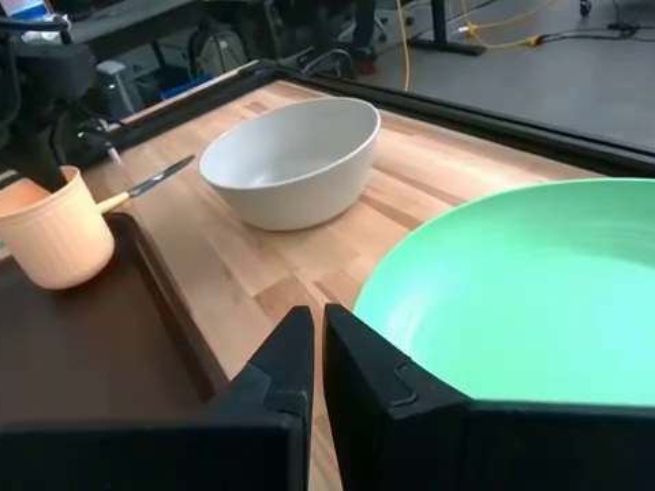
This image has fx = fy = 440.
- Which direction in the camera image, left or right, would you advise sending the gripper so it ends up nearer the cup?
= left
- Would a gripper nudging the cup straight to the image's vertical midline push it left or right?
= right
